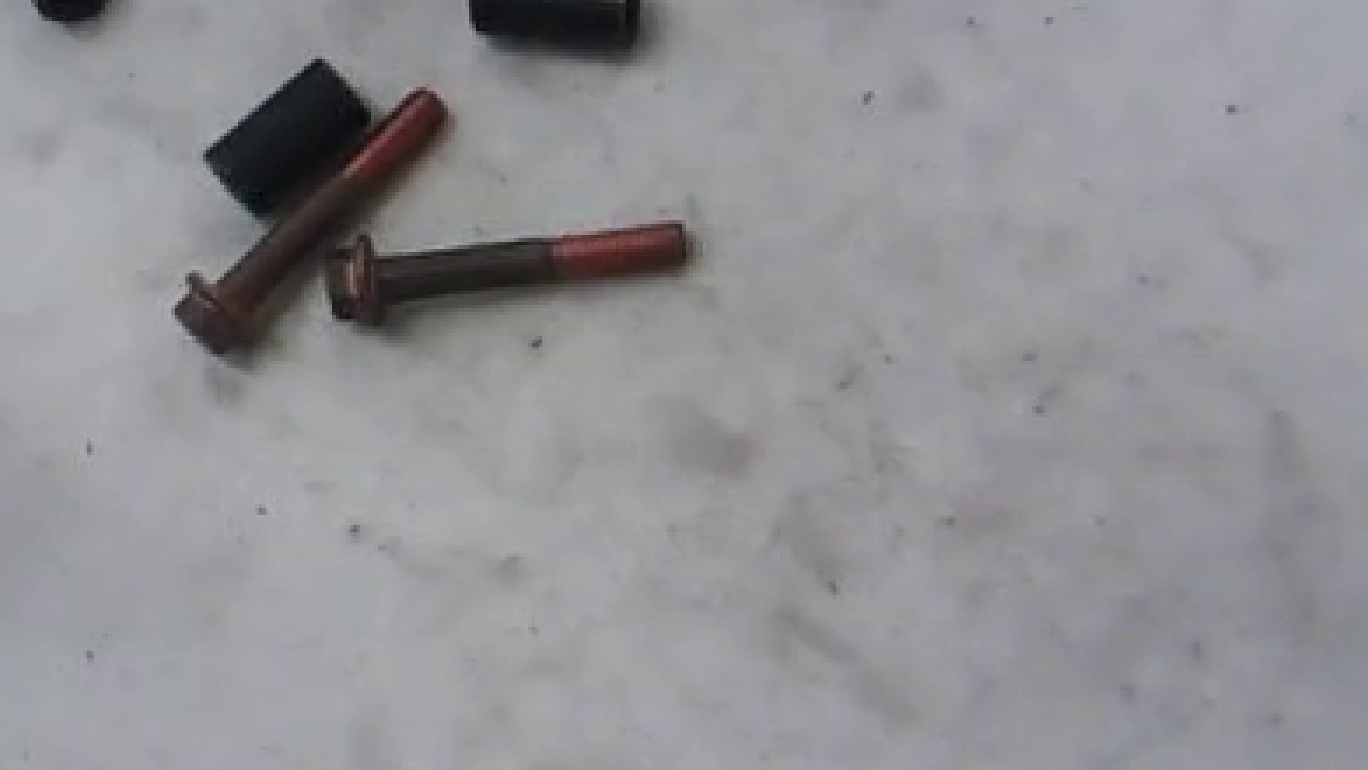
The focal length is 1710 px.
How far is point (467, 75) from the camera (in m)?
0.375
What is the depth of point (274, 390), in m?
0.361
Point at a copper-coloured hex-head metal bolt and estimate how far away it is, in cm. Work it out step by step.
Pixel: (222, 313)
Opposite edges: (196, 337), (415, 91)
Size in the image = √((415 − 196)² + (337 − 91)²) = 329 px
Physical size ≈ 7.1 cm
Distance from the camera = focal length × physical size / size in the image = 1710 × 7.1 / 329 = 36.9 cm
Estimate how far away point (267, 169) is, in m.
0.363
